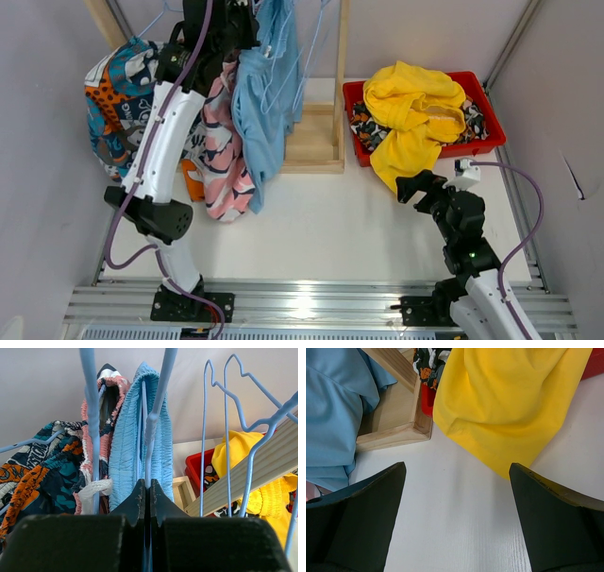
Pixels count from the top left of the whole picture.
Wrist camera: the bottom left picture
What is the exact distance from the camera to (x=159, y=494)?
4.21 inches

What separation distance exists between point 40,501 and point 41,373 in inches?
9.99

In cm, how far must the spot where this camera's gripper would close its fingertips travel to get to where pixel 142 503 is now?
5.7

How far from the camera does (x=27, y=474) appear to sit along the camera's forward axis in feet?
0.629

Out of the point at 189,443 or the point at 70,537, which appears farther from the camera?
the point at 189,443

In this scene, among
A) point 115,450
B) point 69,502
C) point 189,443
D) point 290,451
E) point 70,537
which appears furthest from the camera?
point 189,443

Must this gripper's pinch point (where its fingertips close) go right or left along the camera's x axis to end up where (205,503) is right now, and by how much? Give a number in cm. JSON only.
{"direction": "right", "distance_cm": 13.0}

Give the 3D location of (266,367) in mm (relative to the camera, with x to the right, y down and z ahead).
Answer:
(299, -240, 464)

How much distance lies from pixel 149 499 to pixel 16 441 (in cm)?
52.9

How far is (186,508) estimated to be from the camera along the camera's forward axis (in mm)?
565

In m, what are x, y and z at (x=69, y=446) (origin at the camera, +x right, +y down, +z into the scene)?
(-0.093, -0.017, 0.206)

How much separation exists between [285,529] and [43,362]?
2.192 ft

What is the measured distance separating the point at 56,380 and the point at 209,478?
0.469 meters

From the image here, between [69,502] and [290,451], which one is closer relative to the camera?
[290,451]

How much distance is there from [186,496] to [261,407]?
403mm

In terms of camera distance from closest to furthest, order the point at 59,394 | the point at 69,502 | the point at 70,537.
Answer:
1. the point at 70,537
2. the point at 69,502
3. the point at 59,394

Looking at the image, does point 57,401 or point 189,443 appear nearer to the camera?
point 57,401

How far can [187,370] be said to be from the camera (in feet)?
1.381

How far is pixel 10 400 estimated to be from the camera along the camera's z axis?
0.368m

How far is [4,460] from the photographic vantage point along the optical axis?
53.0 cm

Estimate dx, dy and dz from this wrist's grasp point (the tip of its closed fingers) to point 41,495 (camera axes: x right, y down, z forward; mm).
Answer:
(-134, 25, 71)

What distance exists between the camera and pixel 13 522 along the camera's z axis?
195 mm

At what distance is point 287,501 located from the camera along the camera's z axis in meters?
0.582

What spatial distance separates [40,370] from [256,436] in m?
0.653

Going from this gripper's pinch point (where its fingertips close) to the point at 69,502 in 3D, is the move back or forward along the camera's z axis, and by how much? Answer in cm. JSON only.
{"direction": "forward", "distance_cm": 9.8}

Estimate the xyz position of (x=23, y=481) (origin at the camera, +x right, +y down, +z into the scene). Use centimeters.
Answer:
(-13.6, 2.2, 19.1)

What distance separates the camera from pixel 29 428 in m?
0.448
